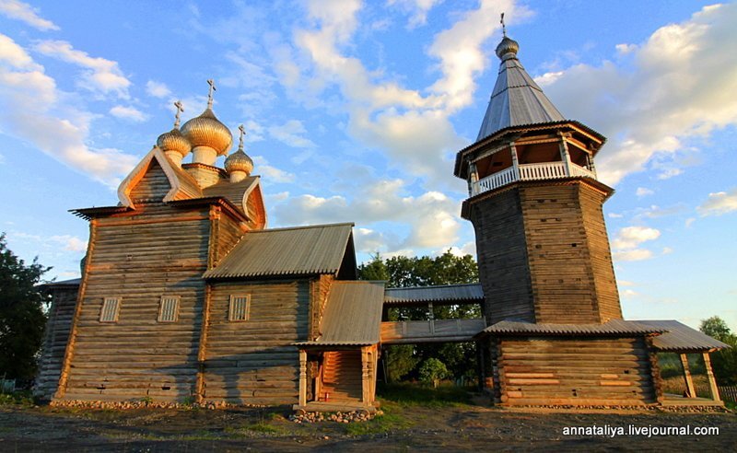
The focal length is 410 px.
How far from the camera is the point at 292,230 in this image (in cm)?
2106

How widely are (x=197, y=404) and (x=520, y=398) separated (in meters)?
12.0

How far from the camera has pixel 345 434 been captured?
36.4ft

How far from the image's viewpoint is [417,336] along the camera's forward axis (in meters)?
18.1

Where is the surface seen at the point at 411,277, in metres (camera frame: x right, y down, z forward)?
(3.95, 4.72, 37.59)

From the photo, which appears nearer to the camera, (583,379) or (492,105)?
(583,379)

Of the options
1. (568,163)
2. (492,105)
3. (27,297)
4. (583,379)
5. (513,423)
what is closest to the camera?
(513,423)

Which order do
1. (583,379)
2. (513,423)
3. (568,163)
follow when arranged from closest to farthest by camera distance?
1. (513,423)
2. (583,379)
3. (568,163)

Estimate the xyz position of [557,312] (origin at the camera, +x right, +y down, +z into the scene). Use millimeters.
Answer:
(7491, 3408, 16125)

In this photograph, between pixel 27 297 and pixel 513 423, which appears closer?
pixel 513 423

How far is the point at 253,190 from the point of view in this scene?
24.4 m

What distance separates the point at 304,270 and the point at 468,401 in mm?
8688

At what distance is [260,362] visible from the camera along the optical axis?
15.8 m

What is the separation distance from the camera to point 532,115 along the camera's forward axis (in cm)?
1972

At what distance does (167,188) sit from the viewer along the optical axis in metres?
18.8

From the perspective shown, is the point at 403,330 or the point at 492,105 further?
the point at 492,105

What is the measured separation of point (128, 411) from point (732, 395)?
25.2m

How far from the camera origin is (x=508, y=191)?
18156 millimetres

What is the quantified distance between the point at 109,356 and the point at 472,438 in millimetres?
14639

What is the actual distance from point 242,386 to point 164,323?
4.30 metres

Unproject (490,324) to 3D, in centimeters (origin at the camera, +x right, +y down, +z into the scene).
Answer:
(531, 427, 1772)

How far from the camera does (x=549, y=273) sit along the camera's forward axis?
655 inches

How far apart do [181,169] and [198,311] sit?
8.20m
